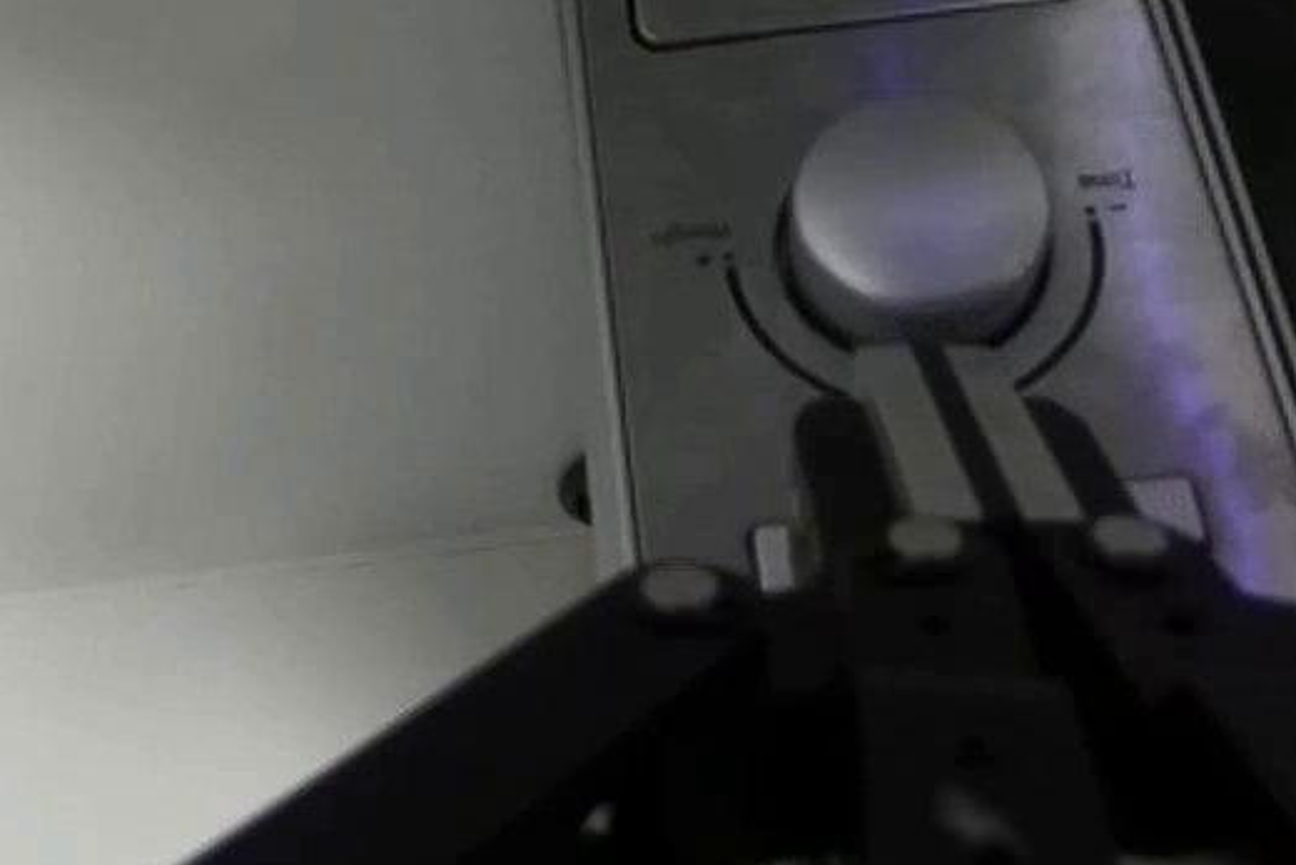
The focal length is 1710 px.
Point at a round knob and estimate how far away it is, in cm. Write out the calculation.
Position in the image: (920, 185)
Edge pixels: (786, 221), (1048, 221)
Apparent span = 1048 - 786 = 262 px
True span ≈ 3.0 cm
Depth = focal length × true span / apparent span = 1710 × 3.0 / 262 = 19.6 cm
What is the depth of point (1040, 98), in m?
0.22
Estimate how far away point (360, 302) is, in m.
0.38
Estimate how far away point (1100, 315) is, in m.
0.20
